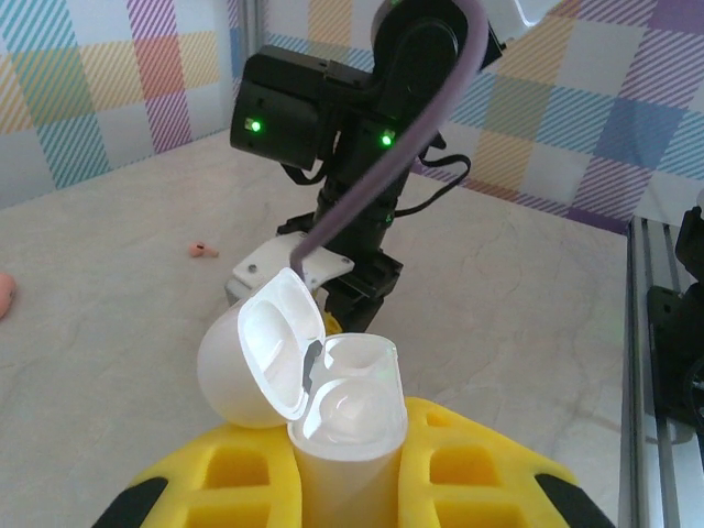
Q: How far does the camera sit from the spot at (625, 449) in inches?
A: approx. 13.1 inches
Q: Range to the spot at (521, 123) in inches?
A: approx. 27.2 inches
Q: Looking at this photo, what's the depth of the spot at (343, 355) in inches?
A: approx. 4.2 inches
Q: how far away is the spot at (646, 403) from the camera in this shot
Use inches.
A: approx. 14.6 inches
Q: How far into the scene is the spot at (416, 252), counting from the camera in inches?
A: approx. 21.0 inches
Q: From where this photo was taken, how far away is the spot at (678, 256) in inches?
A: approx. 15.3 inches
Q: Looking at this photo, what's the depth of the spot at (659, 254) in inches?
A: approx. 22.8 inches
